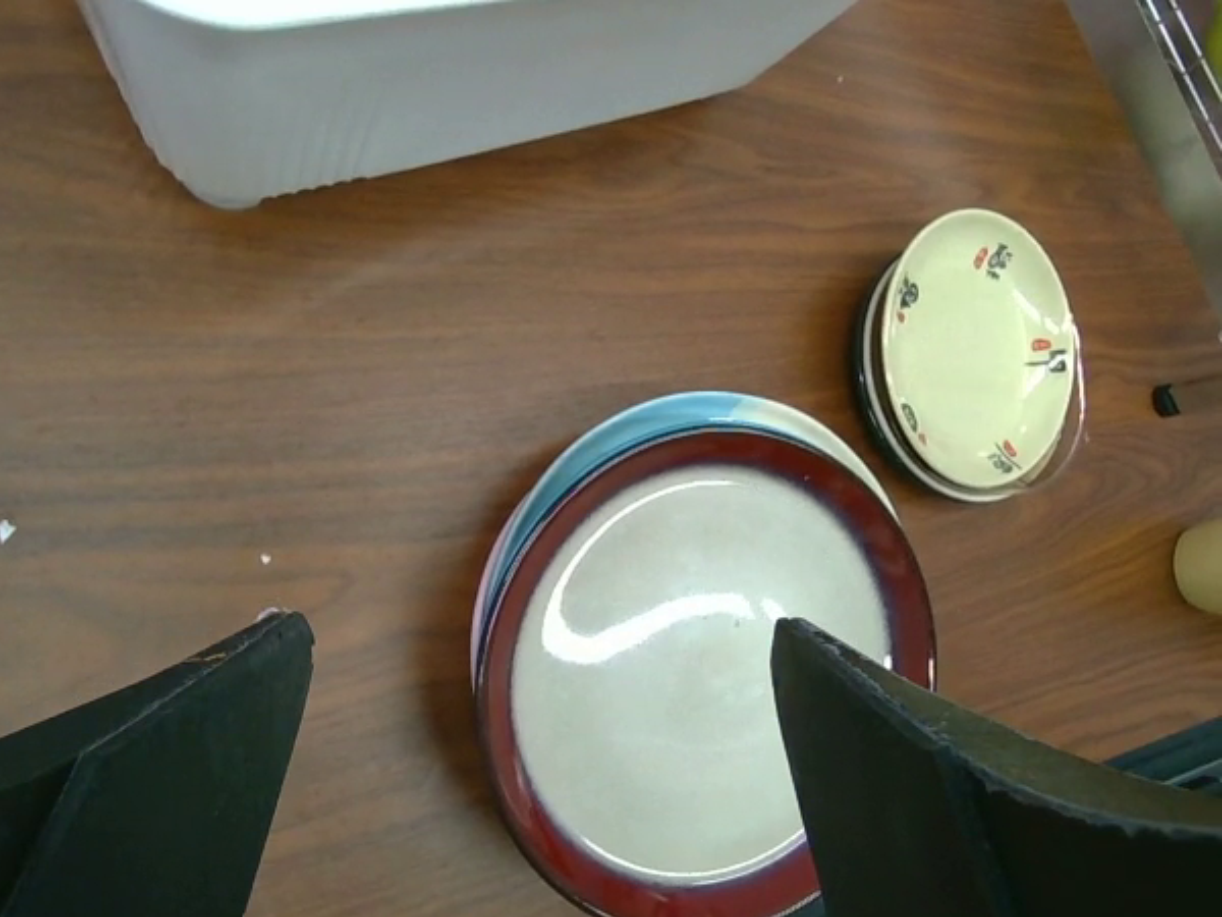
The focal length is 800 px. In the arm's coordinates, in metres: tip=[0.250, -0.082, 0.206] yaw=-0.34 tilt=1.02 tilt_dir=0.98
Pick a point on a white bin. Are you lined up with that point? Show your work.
White bin: pixel (259, 100)
Where the gripper would land if lowered straight down: (376, 610)
Offset right in the picture: about -0.055 m
Offset up in the picture: about 0.141 m
Picture right, in the arm's axes = (cos(yaw), sin(yaw)) = (cos(-0.34), sin(-0.34)) = (0.943, -0.333)
Picture up, in the arm's axes = (-sin(yaw), cos(yaw)) = (0.333, 0.943)
Move = offset right * picture right + offset up * picture up = -0.055 * (0.943, -0.333) + 0.141 * (0.333, 0.943) = (-0.005, 0.151) m
Goal = tip + move = (0.250, -0.082) + (-0.005, 0.151) = (0.245, 0.069) m
Distance to move = sqrt((-0.005)^2 + 0.151^2) = 0.151 m
Lined up (within 0.02 m)? 0.151 >= 0.02, so no
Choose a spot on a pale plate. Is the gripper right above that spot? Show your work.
Pale plate: pixel (980, 335)
Where the gripper would land if lowered straight down: (376, 610)
Offset right in the picture: about 0.332 m
Offset up in the picture: about 0.157 m
Picture right, in the arm's axes = (cos(yaw), sin(yaw)) = (cos(-0.34), sin(-0.34)) = (0.943, -0.333)
Picture up, in the arm's axes = (-sin(yaw), cos(yaw)) = (0.333, 0.943)
Move = offset right * picture right + offset up * picture up = 0.332 * (0.943, -0.333) + 0.157 * (0.333, 0.943) = (0.365, 0.037) m
Goal = tip + move = (0.250, -0.082) + (0.365, 0.037) = (0.615, -0.045) m
Distance to move = sqrt(0.365^2 + 0.037^2) = 0.367 m
Lined up (within 0.02 m)? 0.367 >= 0.02, so no
